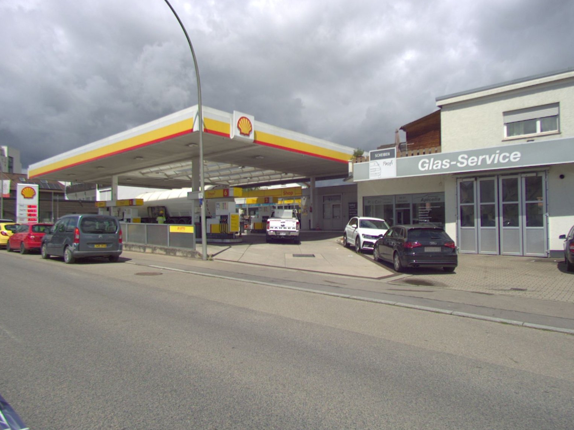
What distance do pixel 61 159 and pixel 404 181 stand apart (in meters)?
22.6

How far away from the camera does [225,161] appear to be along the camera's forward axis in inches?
927

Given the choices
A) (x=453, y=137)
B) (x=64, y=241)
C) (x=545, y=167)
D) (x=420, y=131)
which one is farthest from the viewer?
(x=420, y=131)

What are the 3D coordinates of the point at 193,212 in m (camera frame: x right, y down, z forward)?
(-5.60, -0.16, 22.52)

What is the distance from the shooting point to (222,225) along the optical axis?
67.7 ft

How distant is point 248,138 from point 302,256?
585 cm

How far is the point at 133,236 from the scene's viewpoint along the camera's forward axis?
18.7 meters

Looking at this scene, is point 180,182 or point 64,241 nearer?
point 64,241

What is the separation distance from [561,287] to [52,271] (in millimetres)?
13942

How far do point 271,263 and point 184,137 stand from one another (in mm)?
6875

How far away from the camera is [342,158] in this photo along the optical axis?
2352 cm

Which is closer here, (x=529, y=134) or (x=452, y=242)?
(x=452, y=242)

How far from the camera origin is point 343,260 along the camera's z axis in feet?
48.0

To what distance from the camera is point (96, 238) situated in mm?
13626

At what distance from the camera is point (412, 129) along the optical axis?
19.7m

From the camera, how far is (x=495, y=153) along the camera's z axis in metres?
15.7

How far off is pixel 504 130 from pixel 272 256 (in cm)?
1150

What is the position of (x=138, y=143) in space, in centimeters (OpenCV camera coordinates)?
(-733, -344, 1866)

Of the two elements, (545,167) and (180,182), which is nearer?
(545,167)

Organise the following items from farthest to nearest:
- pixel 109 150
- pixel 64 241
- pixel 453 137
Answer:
pixel 109 150 > pixel 453 137 > pixel 64 241

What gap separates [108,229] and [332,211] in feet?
63.6

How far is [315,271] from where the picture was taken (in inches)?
466

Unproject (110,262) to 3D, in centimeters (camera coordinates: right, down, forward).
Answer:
(-677, 177, 1458)
